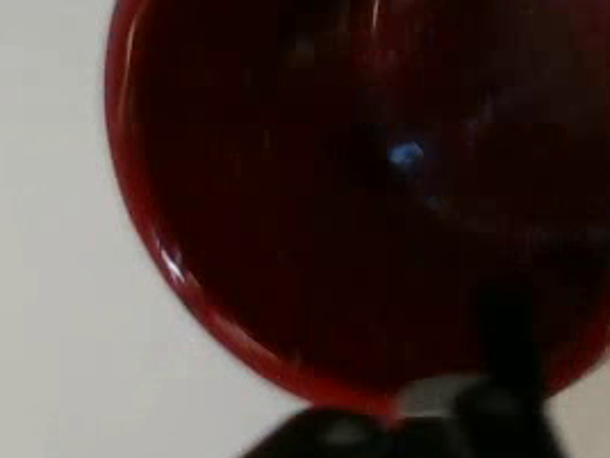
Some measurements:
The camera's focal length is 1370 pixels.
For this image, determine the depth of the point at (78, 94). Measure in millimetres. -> 350
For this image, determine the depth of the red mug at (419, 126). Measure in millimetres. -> 279
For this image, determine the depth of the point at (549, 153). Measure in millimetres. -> 272
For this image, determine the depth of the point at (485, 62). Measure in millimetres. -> 275
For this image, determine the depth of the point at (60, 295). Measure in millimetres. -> 373
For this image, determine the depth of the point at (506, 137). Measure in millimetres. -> 276
